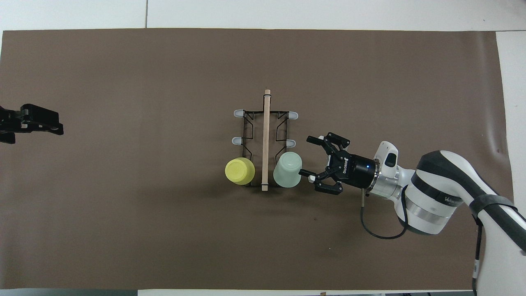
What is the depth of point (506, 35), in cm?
89.7
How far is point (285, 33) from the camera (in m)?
0.894
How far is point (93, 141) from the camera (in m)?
0.856
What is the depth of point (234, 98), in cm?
87.8
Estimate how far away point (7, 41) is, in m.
0.902
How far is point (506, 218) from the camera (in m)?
0.421
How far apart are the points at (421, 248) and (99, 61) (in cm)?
113.3
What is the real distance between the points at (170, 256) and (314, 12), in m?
0.874
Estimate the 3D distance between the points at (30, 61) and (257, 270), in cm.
96.0
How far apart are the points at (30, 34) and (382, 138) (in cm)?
117.1
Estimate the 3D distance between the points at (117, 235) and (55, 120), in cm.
45.9
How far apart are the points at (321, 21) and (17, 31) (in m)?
0.987
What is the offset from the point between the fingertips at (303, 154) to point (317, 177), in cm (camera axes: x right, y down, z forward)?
2.6, 5.3, -3.4
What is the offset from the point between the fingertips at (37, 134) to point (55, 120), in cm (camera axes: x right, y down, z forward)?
7.1, -2.1, -5.0
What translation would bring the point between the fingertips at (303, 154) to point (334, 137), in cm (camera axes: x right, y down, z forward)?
7.8, -4.0, 1.6
